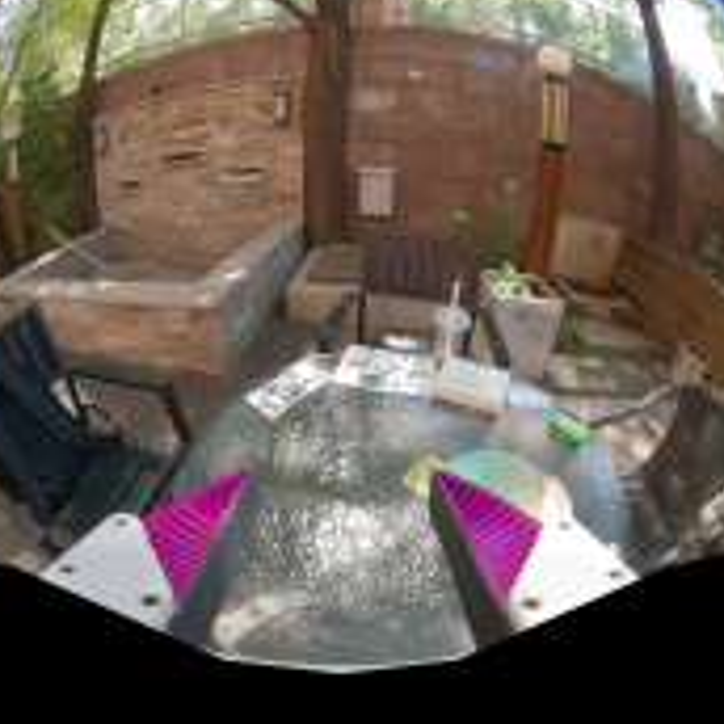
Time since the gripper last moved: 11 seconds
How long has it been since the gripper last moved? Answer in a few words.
11 seconds
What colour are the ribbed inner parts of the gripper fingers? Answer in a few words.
Bright magenta pink
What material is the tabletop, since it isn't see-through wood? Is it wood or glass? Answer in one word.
Glass
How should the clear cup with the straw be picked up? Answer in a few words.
Gently, keeping it upright
I'd like the distance from the camera to the spot at (473, 389). Tell me briefly.
About 0.73 meters from the camera.
